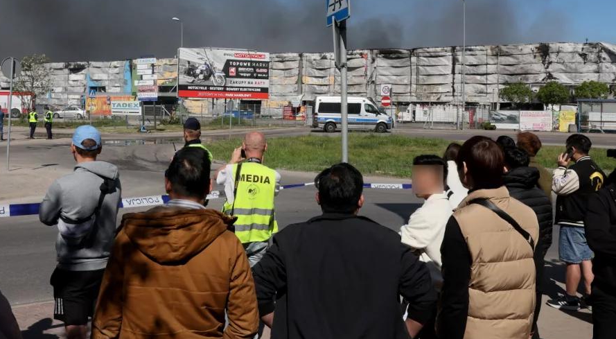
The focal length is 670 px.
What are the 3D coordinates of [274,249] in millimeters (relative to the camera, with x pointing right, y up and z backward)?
(-144, -347, -2891)

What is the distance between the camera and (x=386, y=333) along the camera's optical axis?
9.11ft

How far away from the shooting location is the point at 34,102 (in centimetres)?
5634

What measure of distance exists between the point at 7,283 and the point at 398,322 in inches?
232

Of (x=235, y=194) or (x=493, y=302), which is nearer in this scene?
(x=493, y=302)

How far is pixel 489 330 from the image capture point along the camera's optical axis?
3.24m

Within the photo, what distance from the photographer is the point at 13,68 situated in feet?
53.4

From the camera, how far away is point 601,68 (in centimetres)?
6245

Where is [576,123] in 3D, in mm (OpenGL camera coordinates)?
(18639, 3172, -47255)

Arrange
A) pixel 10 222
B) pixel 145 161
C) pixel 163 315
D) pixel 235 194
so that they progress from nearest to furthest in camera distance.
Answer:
pixel 163 315 < pixel 235 194 < pixel 10 222 < pixel 145 161

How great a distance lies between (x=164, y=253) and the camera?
262 centimetres

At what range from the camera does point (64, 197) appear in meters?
4.09

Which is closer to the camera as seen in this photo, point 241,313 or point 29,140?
point 241,313

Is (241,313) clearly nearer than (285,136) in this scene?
Yes

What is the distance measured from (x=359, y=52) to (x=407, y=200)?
58887 mm

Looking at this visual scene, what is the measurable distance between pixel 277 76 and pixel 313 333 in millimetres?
73061

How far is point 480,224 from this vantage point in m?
3.21

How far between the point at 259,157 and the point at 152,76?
7681cm

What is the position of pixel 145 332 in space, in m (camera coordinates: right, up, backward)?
(-0.65, -0.66, -2.68)

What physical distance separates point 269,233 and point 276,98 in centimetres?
6971

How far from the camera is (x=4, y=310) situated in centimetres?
222

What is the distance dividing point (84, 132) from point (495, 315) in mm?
2795

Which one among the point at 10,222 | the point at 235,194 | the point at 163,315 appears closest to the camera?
the point at 163,315
